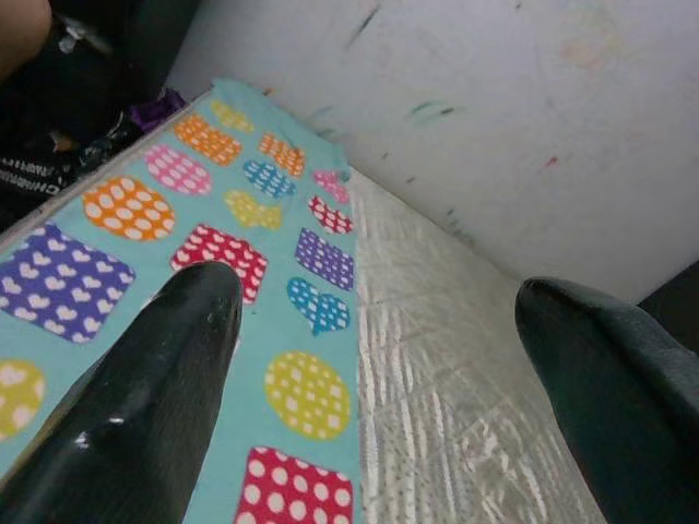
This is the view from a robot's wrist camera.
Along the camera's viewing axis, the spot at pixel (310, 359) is 64 centimeters out.
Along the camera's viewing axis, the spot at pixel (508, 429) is 83 centimeters out.
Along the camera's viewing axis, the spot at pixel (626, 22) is 123 centimeters out.
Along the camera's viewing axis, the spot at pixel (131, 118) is 105 centimeters out.
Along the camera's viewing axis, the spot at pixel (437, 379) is 81 centimeters out.
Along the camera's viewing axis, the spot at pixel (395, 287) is 97 centimeters out.
